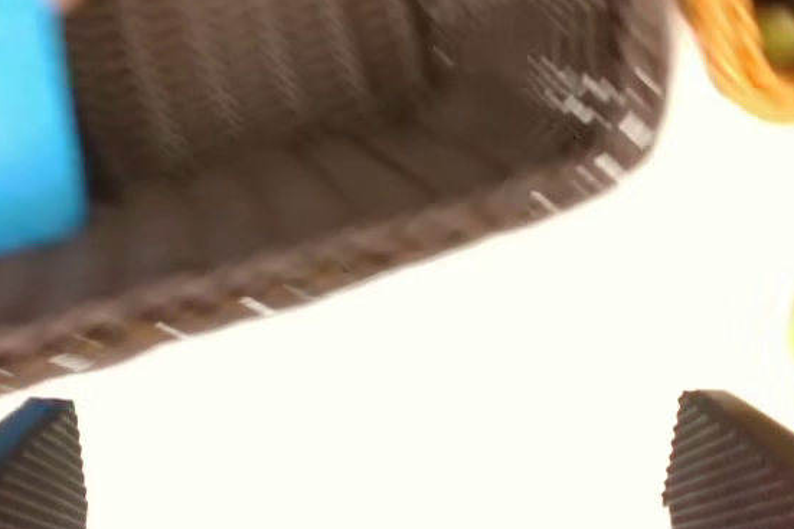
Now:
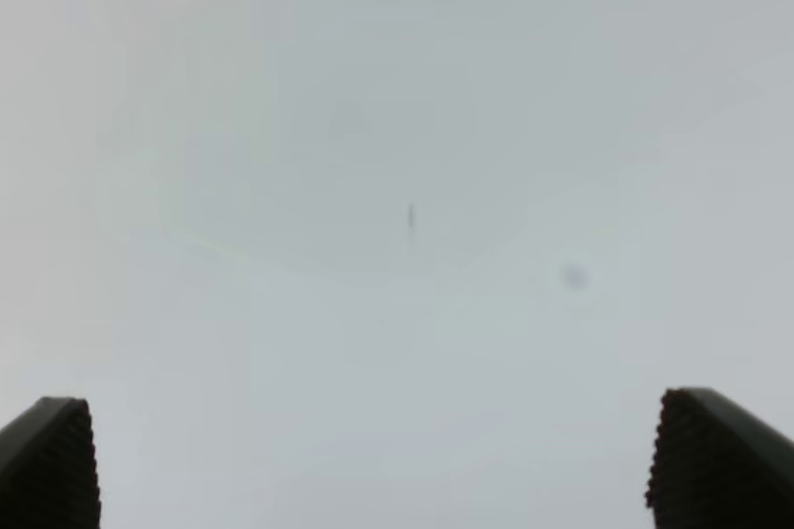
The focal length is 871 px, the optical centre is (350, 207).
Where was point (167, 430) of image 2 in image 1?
out of view
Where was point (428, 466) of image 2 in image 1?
out of view
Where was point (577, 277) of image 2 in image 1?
out of view
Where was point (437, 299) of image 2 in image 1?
out of view
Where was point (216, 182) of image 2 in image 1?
out of view
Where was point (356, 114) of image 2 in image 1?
out of view
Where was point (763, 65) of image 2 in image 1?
out of view
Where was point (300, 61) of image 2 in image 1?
out of view
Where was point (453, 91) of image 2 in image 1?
out of view
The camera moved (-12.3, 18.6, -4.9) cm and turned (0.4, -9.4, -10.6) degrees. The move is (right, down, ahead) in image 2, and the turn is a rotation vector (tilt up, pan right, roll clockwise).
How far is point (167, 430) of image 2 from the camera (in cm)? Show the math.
Match in image 1: out of view, so can't triangulate
Depth by eye ≈ 33.0 cm
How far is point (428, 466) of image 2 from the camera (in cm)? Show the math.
Match in image 1: out of view, so can't triangulate
Depth by eye ≈ 33.8 cm
